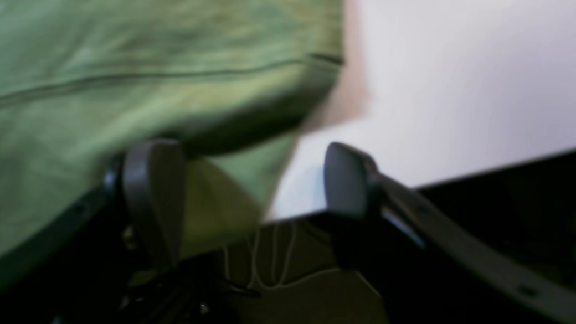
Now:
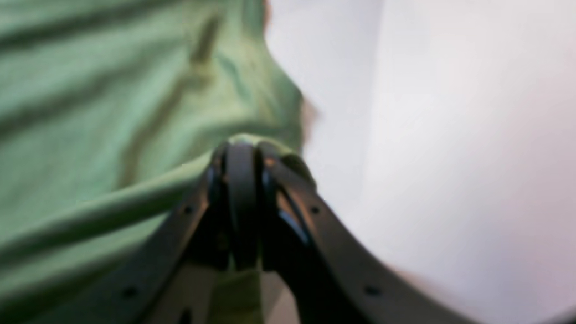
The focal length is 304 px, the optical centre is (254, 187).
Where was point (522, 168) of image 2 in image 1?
out of view
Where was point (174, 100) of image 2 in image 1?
out of view
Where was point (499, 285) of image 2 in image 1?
out of view
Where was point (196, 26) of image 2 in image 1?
out of view
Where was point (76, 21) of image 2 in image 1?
out of view
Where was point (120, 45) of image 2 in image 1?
out of view
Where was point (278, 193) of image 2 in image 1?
on the gripper
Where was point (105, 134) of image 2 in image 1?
out of view
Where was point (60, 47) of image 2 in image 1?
out of view
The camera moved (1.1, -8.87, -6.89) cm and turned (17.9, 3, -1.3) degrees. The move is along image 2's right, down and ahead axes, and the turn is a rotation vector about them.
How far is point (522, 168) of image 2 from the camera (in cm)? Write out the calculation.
Match in image 1: out of view, so can't triangulate
Depth: about 24.7 cm
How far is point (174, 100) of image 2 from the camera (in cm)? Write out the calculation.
Match in image 1: out of view, so can't triangulate
Depth: about 22.9 cm
